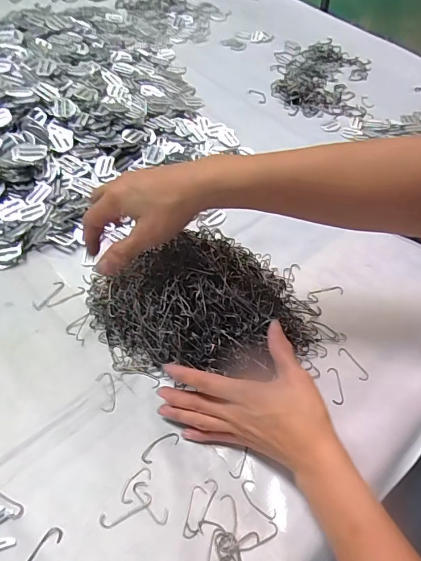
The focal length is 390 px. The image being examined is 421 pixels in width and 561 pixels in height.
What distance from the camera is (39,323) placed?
17.38 inches

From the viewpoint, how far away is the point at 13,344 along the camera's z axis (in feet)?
1.39

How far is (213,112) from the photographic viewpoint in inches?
26.72

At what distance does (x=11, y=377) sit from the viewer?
403mm

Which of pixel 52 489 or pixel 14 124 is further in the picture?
pixel 14 124

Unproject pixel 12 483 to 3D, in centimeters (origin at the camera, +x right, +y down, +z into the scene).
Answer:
(-16.8, 17.8, 33.9)

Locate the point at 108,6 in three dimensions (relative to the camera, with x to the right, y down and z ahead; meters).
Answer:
(-0.196, -0.551, 0.932)

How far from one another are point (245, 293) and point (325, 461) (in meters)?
0.17

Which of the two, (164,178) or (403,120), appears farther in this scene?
(403,120)

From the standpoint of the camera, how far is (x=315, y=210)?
0.33 metres

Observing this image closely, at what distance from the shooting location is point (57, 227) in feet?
1.68

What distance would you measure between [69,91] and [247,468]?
1.795ft

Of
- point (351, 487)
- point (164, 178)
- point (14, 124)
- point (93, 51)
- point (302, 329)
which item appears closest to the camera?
point (351, 487)

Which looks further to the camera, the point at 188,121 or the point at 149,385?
the point at 188,121

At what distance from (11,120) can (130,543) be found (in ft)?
1.71

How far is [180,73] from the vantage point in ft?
2.49

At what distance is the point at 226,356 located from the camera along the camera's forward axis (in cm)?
36.6

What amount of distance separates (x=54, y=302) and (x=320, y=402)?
0.32m

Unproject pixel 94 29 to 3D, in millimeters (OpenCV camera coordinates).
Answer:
(-197, -440, 810)

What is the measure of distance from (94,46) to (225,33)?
26.8 cm

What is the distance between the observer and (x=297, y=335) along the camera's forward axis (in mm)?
400

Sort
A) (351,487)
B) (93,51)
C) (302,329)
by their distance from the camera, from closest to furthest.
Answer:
(351,487) < (302,329) < (93,51)

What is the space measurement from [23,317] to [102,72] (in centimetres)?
42.8
